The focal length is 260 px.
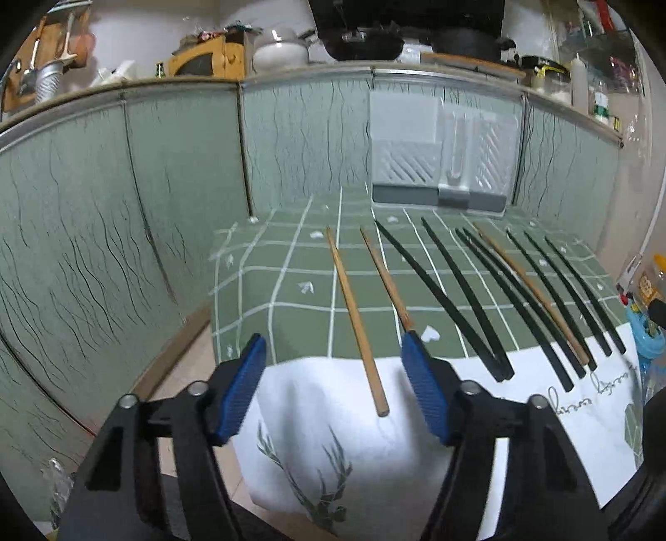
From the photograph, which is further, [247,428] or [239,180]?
[239,180]

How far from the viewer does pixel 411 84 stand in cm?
53.7

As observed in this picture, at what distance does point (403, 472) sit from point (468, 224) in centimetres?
33.2

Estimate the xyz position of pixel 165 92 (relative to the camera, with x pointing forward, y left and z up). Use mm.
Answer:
(408, 417, 457)

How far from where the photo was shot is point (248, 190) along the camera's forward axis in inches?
34.49

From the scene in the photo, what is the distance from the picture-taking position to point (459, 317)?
18.5 centimetres

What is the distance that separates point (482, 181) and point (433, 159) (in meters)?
0.090

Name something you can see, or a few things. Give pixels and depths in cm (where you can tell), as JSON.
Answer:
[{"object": "green cabinet doors", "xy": [104, 200]}, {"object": "wooden chopstick", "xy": [354, 316], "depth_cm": 18.7}]

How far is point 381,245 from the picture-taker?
0.279 meters

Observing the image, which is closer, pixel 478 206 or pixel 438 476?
pixel 438 476

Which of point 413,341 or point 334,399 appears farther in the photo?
point 334,399

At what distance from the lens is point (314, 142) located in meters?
0.714

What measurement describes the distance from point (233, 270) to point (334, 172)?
0.600 metres

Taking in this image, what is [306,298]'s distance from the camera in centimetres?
20.8

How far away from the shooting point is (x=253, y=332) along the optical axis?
0.651 ft

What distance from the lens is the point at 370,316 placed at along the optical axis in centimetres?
19.0

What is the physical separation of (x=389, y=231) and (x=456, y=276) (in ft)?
0.357

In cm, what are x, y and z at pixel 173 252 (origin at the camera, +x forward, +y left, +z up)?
(59.7, 43.1, 6.3)
